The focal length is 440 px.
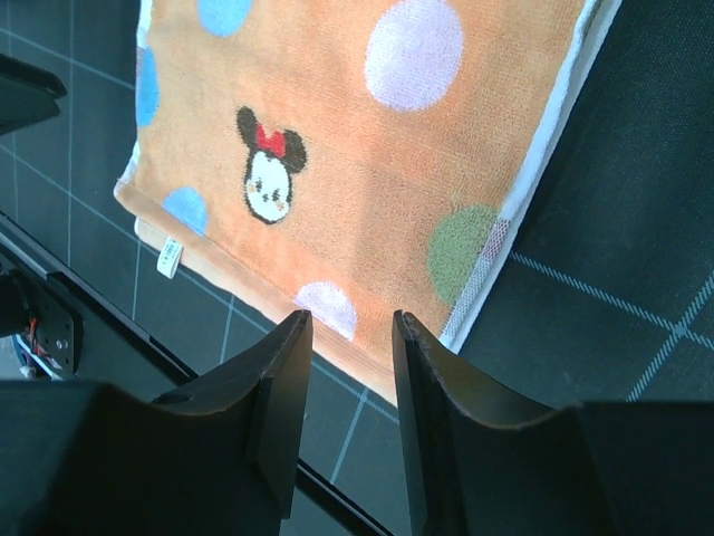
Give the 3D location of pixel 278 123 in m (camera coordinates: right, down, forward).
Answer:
(-0.041, -0.073, 0.221)

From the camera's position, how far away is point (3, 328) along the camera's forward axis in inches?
16.37

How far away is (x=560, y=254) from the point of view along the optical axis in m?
0.172

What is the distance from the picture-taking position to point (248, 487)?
6.9cm

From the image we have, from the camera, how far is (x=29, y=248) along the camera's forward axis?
443 mm

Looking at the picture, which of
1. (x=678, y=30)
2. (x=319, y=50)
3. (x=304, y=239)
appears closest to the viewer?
(x=678, y=30)

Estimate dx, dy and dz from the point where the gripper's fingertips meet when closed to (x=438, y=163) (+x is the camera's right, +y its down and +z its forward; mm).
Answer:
(36, -60, 29)

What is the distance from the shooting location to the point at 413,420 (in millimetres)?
105

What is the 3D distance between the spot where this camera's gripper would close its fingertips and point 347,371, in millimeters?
91

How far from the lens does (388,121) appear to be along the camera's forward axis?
189 millimetres

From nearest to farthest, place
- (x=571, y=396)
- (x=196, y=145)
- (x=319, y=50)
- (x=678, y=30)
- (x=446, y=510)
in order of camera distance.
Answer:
1. (x=446, y=510)
2. (x=678, y=30)
3. (x=571, y=396)
4. (x=319, y=50)
5. (x=196, y=145)

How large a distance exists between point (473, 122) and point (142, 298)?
0.292 meters

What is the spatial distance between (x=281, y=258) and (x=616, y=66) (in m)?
0.174

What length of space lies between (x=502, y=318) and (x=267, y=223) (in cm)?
13.4

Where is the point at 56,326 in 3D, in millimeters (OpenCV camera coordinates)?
(-294, 57, 420)

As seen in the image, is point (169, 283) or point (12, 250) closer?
point (169, 283)

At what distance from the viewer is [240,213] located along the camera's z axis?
0.254 metres

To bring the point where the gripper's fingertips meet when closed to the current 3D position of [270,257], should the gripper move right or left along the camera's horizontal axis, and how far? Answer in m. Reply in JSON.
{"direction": "left", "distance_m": 0.047}

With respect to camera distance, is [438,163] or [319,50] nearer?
[438,163]

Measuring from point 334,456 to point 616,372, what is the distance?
0.548ft

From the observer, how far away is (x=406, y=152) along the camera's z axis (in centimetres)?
18.7

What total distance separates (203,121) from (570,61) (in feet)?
0.636

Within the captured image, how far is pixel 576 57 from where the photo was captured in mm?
146

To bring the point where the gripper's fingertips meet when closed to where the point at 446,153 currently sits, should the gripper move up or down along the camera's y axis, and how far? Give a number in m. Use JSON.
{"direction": "up", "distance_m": 0.064}

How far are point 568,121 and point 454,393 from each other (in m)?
0.128

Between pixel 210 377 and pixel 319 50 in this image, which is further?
pixel 319 50

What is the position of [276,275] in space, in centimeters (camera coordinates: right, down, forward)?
(-4.7, 0.4, 24.7)
